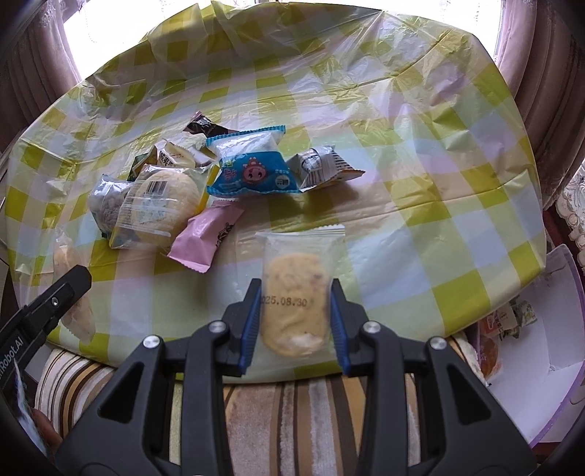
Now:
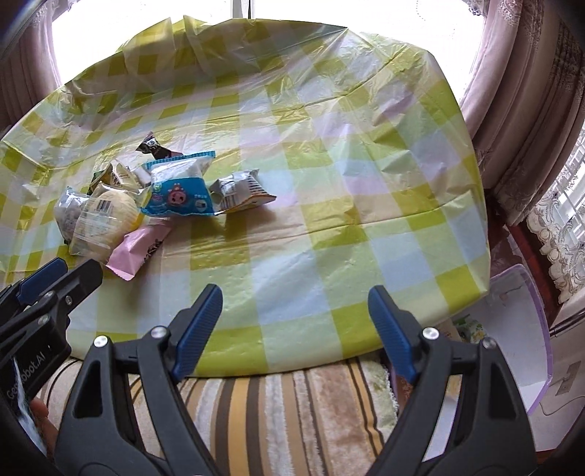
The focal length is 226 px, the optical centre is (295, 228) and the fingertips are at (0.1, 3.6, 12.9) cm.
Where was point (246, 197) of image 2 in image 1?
[335, 172]
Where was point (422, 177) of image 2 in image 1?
[484, 156]
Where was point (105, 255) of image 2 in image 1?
[164, 245]
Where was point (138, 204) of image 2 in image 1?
[199, 184]
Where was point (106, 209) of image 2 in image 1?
[161, 191]
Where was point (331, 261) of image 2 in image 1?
[424, 238]
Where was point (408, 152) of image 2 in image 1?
[468, 132]
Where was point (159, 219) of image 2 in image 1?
[226, 200]
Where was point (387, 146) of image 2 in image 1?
[447, 126]
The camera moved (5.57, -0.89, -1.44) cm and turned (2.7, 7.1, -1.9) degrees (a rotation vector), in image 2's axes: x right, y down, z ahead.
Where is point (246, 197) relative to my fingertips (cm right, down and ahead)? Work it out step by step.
Match in image 1: (335, 172)
Lens distortion: small
Corrected for the turn = (335, 172) rotated by (-2.7, -7.1, 1.9) degrees = (308, 185)
Shift in x = 308 - 246 = 62 px
Pixels from centre = 308 - 295 = 13 px
Depth = (focal length * move right - pixels from centre * move ahead) / shift = (226 * 5.57 - 13 * (-1.44)) / 62 = (1258.82 - (-18.72)) / 62 = 1277.54 / 62 = 20.6 cm
Right of the camera: about -4.6 cm
Down from the camera: about -2.9 cm
From the fingertips = (right, down, depth) - fingertips = (-4.6, -2.9, 20.6) - (0.1, 3.6, 12.9) = (-4.7, -6.5, 7.7) cm
Is that point where the fingertips would close? no
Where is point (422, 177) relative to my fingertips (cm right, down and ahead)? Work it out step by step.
Match in image 1: (484, 156)
Lens distortion: too large to triangulate
Estimated depth: about 24.7 cm
Right of the camera: about 16.0 cm
Down from the camera: about -6.5 cm
From the fingertips = (right, down, depth) - fingertips = (16.0, -6.5, 24.7) - (0.1, 3.6, 12.9) = (15.9, -10.1, 11.8) cm
Is that point where the fingertips would close? no
